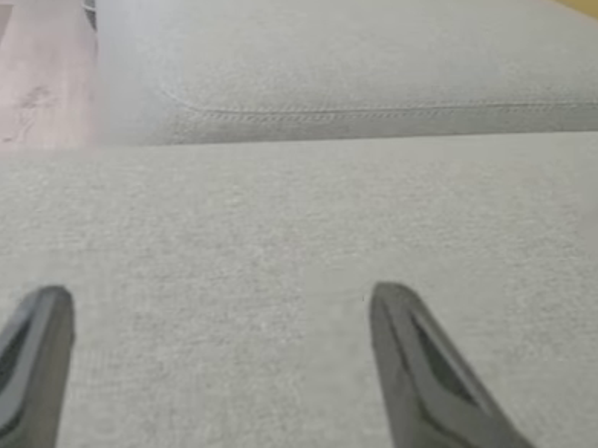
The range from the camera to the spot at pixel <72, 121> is 141 centimetres.
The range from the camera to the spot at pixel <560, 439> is 22 centimetres.
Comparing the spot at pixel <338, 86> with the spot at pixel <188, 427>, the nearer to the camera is the spot at pixel <188, 427>.
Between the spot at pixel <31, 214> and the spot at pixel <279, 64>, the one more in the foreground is the spot at pixel <31, 214>.
